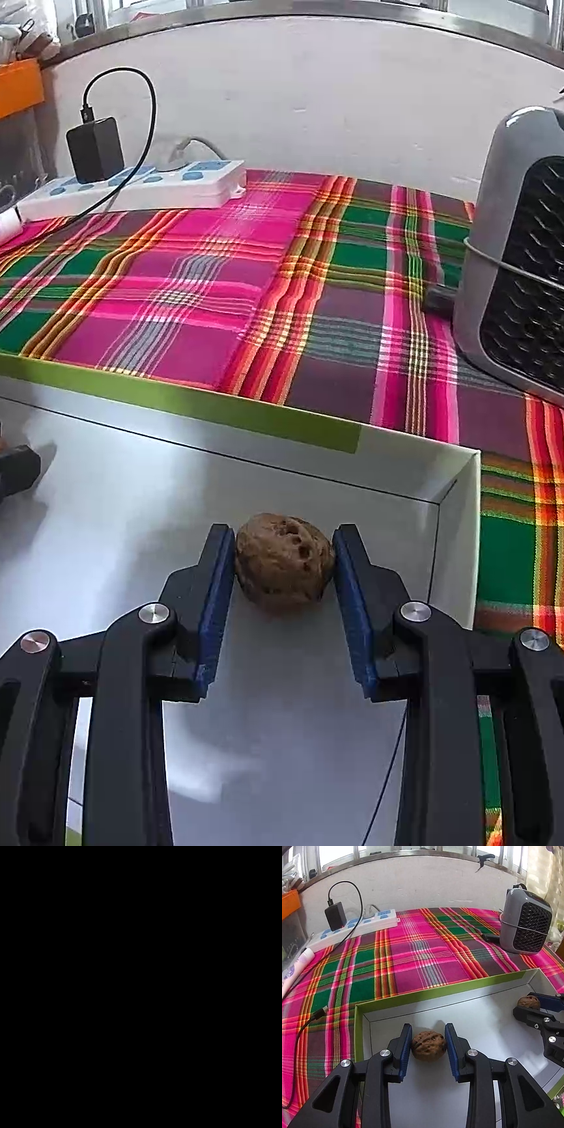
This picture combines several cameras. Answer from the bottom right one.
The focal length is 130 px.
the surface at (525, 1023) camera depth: 12.6 centimetres
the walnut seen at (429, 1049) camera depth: 9.5 centimetres
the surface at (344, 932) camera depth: 25.5 centimetres
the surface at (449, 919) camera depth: 31.5 centimetres
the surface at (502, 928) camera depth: 19.6 centimetres
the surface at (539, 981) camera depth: 14.3 centimetres
